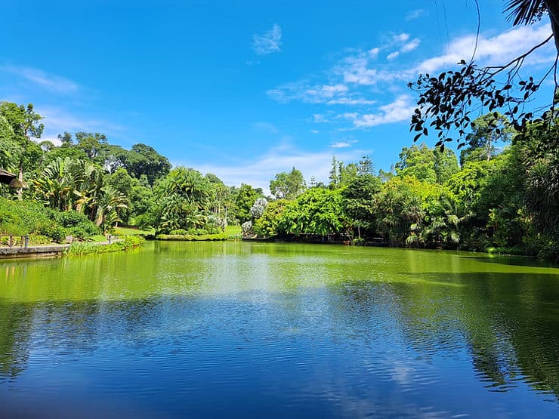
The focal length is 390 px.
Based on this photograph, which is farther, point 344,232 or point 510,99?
point 344,232

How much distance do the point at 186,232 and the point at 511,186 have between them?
29216mm

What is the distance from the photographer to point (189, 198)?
42.1 metres

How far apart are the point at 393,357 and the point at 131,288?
23.4ft

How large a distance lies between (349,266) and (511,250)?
12266mm

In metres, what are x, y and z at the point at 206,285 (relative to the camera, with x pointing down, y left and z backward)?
(2.10, 2.01, -10.84)

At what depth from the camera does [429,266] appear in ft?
55.4

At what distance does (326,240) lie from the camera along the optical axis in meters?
42.0

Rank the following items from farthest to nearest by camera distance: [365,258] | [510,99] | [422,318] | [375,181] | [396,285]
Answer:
[375,181] → [365,258] → [396,285] → [422,318] → [510,99]

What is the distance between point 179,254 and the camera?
864 inches

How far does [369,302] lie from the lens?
8.70m

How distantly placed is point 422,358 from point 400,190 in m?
28.9

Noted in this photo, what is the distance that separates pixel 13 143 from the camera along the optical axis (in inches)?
988

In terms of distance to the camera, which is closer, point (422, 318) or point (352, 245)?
point (422, 318)

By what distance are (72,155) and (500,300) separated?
50107mm

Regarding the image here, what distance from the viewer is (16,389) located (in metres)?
3.88

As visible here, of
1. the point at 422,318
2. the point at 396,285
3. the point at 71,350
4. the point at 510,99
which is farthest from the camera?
the point at 396,285

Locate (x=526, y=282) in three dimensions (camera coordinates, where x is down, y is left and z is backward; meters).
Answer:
(2.16, -7.29, -11.60)

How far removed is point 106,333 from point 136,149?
76.4 meters

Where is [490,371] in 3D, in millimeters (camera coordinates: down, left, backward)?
(1893, -2472, -4609)

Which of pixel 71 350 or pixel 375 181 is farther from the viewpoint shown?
pixel 375 181

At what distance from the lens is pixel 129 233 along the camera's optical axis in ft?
140

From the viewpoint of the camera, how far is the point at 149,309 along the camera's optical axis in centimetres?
760
